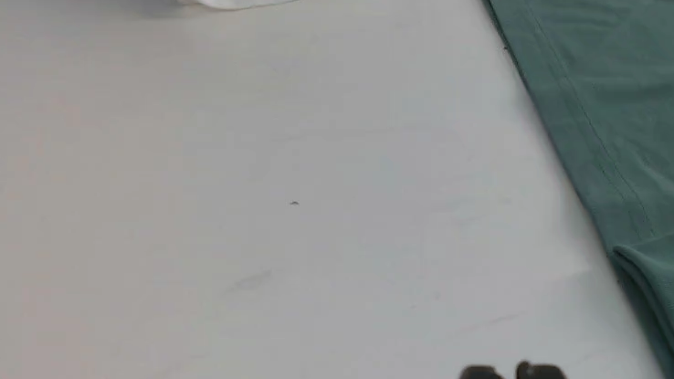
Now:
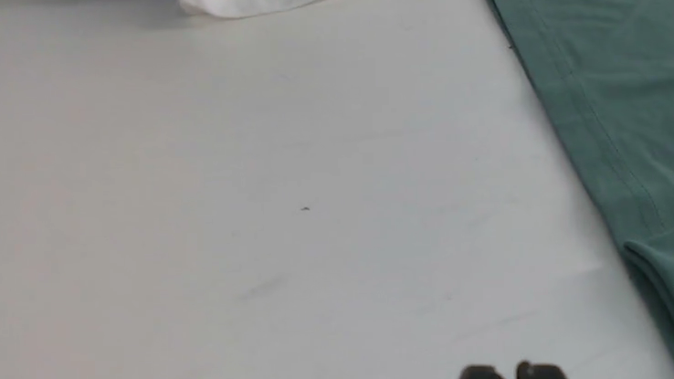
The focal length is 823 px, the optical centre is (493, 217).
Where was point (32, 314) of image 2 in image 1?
[16, 302]
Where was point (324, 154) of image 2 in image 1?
[315, 150]
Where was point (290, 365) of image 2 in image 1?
[276, 361]
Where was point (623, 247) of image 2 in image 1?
[612, 252]
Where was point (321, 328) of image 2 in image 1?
[309, 324]
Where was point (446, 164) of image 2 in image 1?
[437, 163]
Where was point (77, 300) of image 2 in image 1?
[62, 289]
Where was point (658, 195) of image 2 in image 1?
[648, 201]
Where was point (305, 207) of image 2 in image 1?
[295, 202]
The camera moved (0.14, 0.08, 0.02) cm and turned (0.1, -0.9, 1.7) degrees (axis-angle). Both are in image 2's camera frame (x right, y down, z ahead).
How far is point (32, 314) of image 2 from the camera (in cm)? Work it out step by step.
In image 1: (16, 302)
Lens distortion: small
Without the rotation = (16, 302) rotated by (-0.1, 0.9, -1.7) degrees = (36, 316)
Parallax in x = 36 − 32 = 4 px, too small to triangulate
Estimated depth ≈ 33.8 cm
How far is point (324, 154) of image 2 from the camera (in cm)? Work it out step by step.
In image 1: (315, 150)
Lens distortion: small
Without the rotation = (315, 150) rotated by (-0.1, 0.9, -1.7) degrees = (327, 157)
Parallax in x = 327 − 324 = 3 px, too small to triangulate
Estimated depth ≈ 40.1 cm
